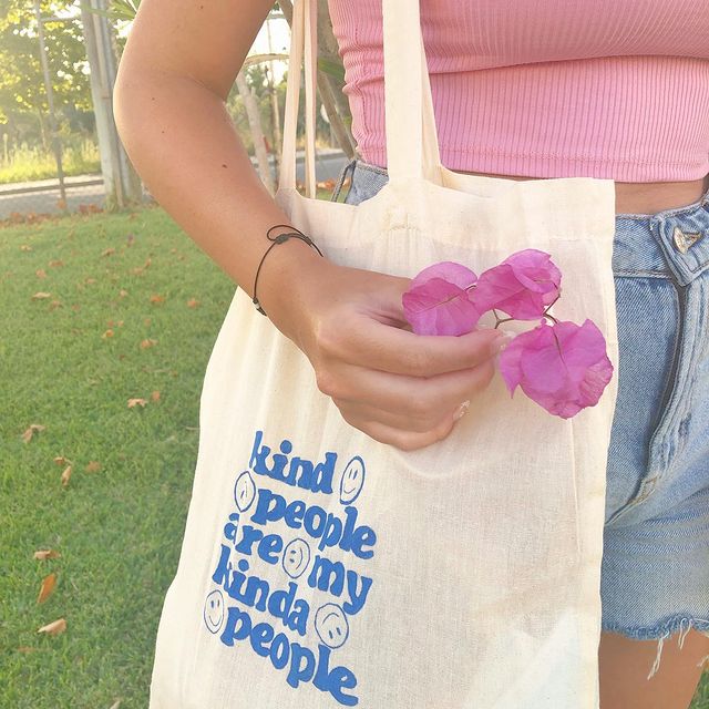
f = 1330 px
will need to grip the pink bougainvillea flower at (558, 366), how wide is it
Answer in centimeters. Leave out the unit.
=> 4.8
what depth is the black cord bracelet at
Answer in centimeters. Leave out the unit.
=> 65.9
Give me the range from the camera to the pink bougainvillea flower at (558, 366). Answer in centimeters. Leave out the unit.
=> 57.4
